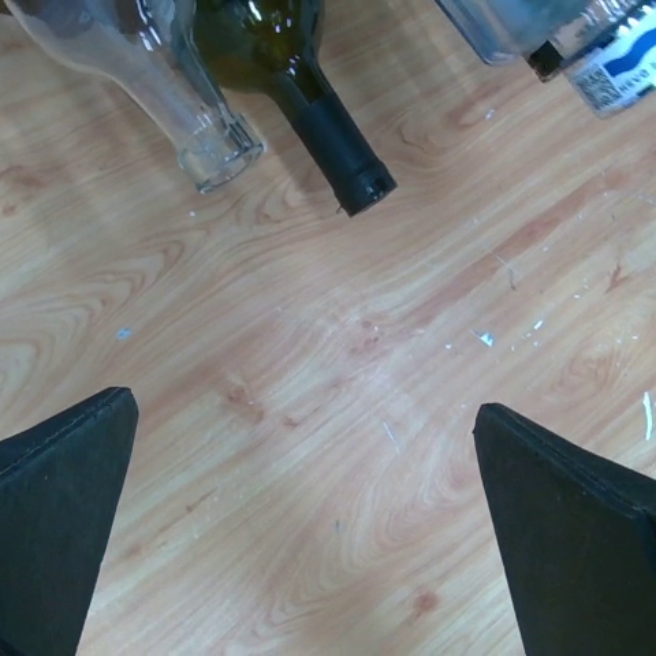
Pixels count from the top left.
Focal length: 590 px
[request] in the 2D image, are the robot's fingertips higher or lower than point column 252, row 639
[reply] In the 2D image, the robot's fingertips appear higher than point column 252, row 639.
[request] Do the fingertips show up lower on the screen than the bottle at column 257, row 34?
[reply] Yes.
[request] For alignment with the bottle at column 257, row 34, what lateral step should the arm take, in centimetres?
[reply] 2.6 cm left, roughly.
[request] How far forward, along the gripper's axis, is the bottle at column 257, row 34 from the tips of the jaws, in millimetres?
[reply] 204 mm in the pointing direction.
